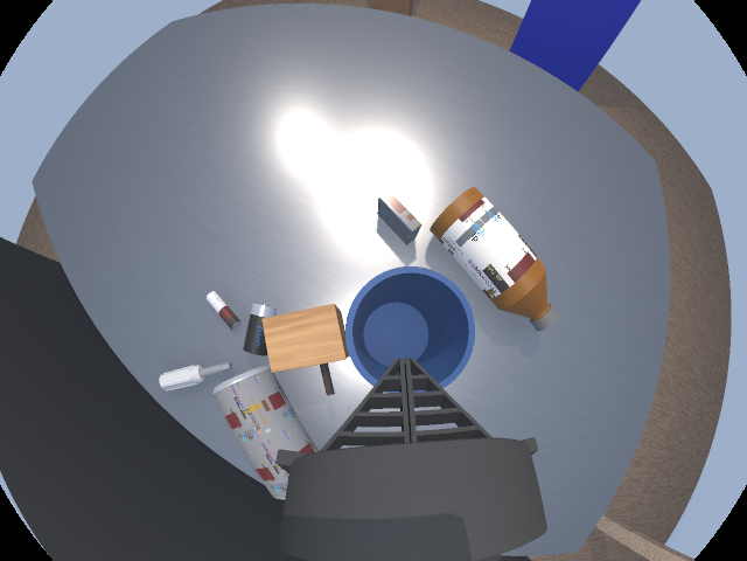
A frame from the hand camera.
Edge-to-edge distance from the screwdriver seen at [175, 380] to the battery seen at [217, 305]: 3.4 cm
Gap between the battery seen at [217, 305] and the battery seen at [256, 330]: 1.5 cm
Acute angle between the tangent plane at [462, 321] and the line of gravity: 2°
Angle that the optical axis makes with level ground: 77°
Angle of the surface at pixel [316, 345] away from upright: 90°
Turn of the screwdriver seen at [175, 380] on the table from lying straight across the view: 19°
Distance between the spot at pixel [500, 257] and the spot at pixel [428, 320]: 9.3 cm
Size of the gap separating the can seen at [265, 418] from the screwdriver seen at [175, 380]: 1.3 cm
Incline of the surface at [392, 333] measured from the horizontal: 0°
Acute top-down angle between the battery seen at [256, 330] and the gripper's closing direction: 79°
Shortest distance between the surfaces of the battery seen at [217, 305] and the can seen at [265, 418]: 5.2 cm
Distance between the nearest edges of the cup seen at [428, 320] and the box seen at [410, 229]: 5.6 cm
